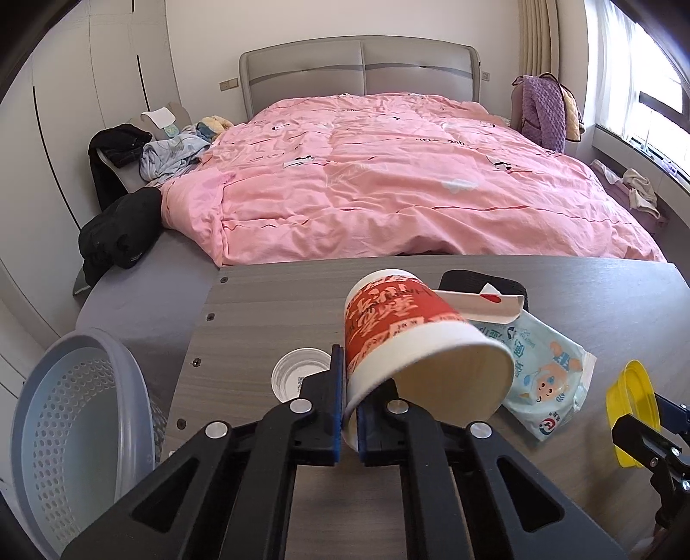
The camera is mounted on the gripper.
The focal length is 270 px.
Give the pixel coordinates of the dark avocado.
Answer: dark avocado not visible
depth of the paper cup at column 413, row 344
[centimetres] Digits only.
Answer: 8.3
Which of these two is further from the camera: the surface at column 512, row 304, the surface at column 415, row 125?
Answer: surface at column 415, row 125
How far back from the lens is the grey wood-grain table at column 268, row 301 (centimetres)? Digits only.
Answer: 20.2
